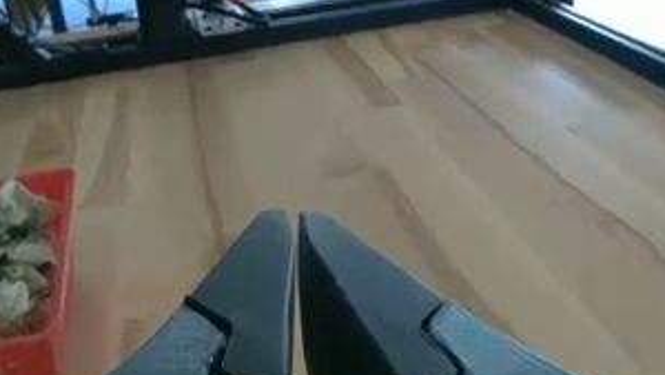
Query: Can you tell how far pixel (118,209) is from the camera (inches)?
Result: It's roughly 18.6 in from the lens.
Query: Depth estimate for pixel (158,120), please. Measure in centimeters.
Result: Pixel (158,120) sits about 59.1 cm away.
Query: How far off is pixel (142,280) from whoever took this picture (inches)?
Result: 15.8 in or so.
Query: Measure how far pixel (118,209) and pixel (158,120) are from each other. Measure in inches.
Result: That's roughly 5.4 in.
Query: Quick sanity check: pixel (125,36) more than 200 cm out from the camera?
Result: Nope.
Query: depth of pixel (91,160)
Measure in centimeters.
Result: I'd say 53.9 cm.
